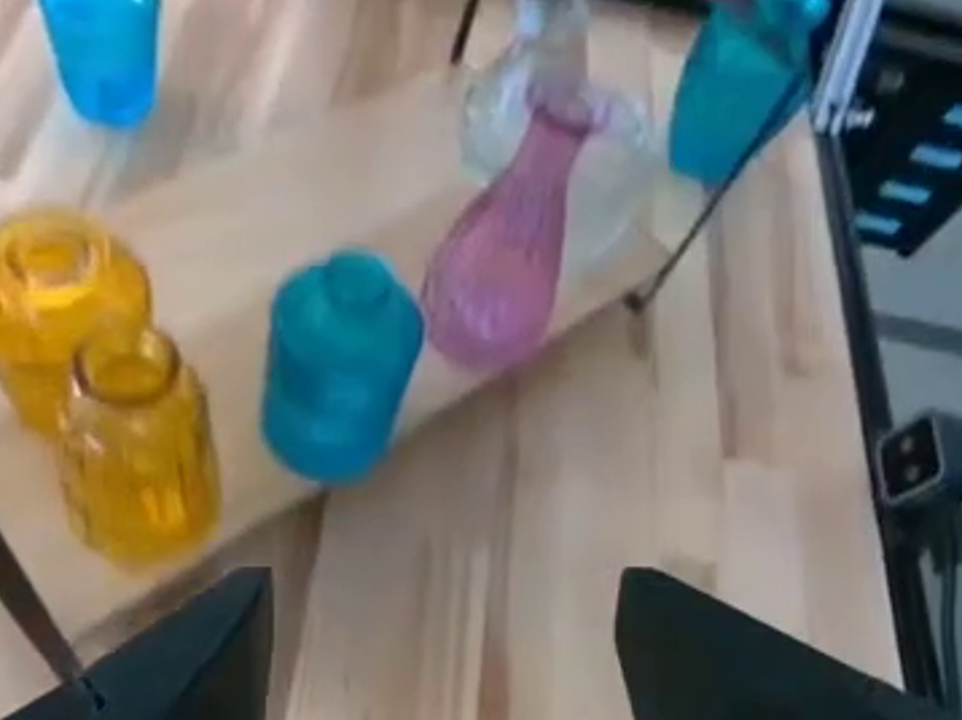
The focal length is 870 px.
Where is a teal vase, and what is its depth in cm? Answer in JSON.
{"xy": [331, 364], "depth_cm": 33.5}
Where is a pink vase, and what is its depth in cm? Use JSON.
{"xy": [514, 221], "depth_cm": 39.2}
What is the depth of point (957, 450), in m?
0.47
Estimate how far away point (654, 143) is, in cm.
63.9
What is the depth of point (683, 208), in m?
0.61
